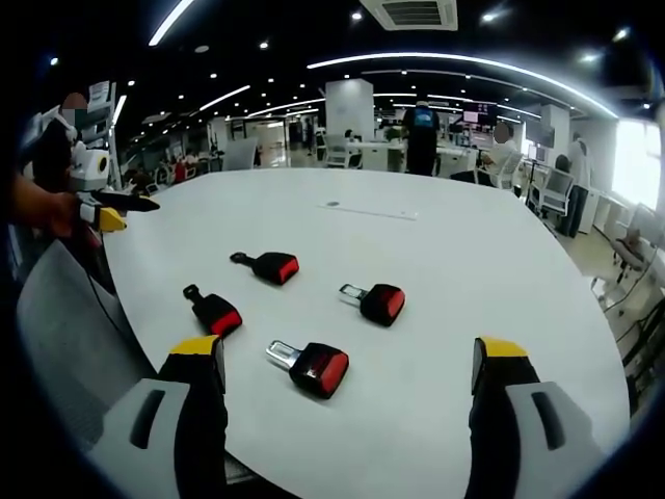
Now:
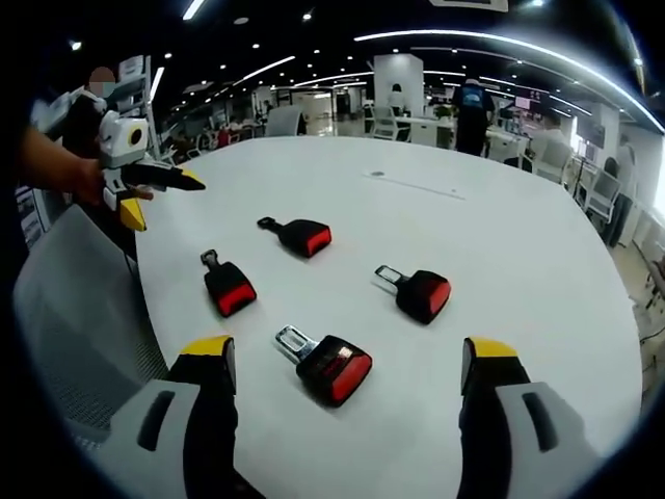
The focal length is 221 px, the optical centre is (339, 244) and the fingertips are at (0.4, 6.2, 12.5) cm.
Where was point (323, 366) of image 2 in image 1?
[310, 367]
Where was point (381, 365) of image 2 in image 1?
[356, 361]
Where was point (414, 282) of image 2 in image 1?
[373, 294]
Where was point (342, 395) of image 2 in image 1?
[330, 388]
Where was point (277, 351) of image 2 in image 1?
[269, 363]
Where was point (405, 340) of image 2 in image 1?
[372, 340]
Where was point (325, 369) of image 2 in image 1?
[312, 369]
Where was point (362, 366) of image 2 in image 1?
[341, 363]
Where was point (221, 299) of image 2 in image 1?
[213, 326]
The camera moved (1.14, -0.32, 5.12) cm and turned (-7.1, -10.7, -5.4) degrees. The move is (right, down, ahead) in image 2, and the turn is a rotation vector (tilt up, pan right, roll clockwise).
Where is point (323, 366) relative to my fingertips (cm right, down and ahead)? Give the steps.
Match in image 1: (310, 367)
Lens distortion: noticeable, but triangulation still works here
With the camera's turn undone = (310, 367) rotated by (7.1, 10.7, 5.4) degrees = (342, 331)
Shift in y = 331 - 366 = -35 px
Pixels from centre = 331 - 244 = 87 px
Depth = (focal length · move down - pixels from centre · move ahead) / shift = (221 · (-0.32) - 87 · 5.12) / (-35) = (-70.72 - 445.44) / (-35) = -516.16 / (-35) = 14.7 cm
Right of the camera ≈ -1.2 cm
Down from the camera ≈ 9.2 cm
Offset = (right, down, depth) - fingertips = (-1.2, 9.2, 14.7) - (0.4, 6.2, 12.5) = (-1.6, 3.0, 2.2) cm
Between the fingers? no
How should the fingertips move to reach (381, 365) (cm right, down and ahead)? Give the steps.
Match in image 1: (356, 361)
Lens distortion: noticeable, but triangulation still works here
With the camera's turn undone = (356, 361) rotated by (7.1, 10.7, 5.4) degrees = (387, 333)
Shift in y = 333 - 365 = -32 px
Pixels from centre = 333 - 244 = 89 px
Depth = (focal length · move down - pixels from centre · move ahead) / shift = (221 · (-0.32) - 89 · 5.12) / (-32) = (-70.72 - 455.68) / (-32) = -526.4 / (-32) = 16.4 cm
Right of the camera ≈ 3.6 cm
Down from the camera ≈ 10.2 cm
Offset = (right, down, depth) - fingertips = (3.6, 10.2, 16.4) - (0.4, 6.2, 12.5) = (3.2, 4.0, 3.9) cm
Between the fingers? no
